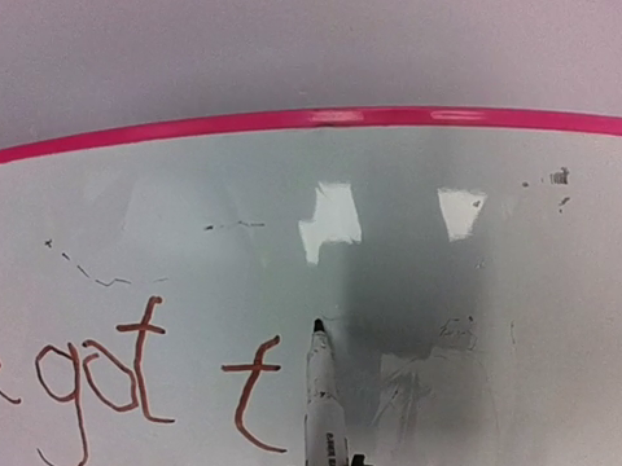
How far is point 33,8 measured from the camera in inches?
18.18

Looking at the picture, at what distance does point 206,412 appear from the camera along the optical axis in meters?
0.16

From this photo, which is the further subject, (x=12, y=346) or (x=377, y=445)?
(x=12, y=346)

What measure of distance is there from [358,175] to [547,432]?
115 mm

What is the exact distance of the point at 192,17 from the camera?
1.478ft

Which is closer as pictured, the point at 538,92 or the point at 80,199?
the point at 80,199

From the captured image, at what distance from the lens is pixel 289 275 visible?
0.14m

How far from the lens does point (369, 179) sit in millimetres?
132

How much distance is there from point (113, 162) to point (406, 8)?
1.170 ft

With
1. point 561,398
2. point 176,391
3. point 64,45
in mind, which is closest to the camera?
point 561,398

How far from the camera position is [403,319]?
13.8 centimetres

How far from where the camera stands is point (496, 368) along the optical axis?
13.5 cm

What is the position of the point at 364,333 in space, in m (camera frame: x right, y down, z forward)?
(0.017, 0.033, 0.141)

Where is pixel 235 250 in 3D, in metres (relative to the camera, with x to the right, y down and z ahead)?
(-0.025, 0.006, 0.144)

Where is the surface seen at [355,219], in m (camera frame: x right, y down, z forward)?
(0.014, -0.004, 0.135)

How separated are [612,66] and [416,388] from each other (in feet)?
1.40

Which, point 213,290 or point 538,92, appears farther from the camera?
point 538,92

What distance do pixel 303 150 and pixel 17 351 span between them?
16.4 cm

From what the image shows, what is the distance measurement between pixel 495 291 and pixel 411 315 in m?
0.03

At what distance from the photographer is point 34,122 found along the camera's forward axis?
0.62 meters

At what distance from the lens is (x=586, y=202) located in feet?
0.39

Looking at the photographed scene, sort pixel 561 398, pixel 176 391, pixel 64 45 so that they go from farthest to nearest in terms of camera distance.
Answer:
pixel 64 45 → pixel 176 391 → pixel 561 398

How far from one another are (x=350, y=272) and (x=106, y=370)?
0.360ft
